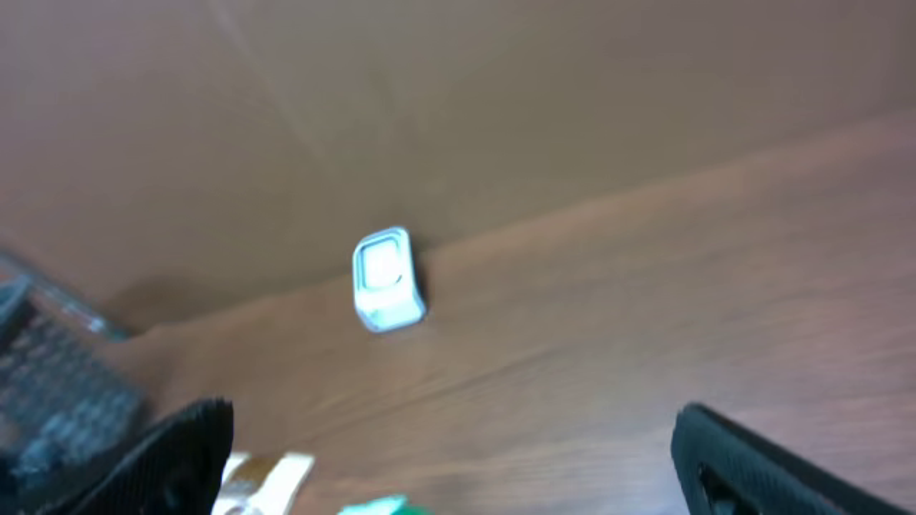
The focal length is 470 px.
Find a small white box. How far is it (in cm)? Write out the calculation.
Pixel: (387, 292)
Endpoints: (373, 235), (395, 328)
Apparent size = √((395 − 373)² + (328 − 235)²) = 96 px
Real size ≈ 14.4 cm
Distance = focal length × real size / apparent size = 470 × 14.4 / 96 = 70.5 cm
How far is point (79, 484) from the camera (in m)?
0.06
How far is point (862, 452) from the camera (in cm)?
37.8
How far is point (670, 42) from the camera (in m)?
0.56
